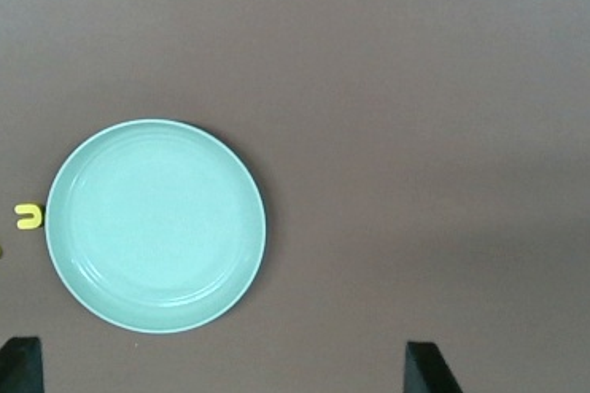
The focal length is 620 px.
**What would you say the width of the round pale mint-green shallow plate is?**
0.196m.

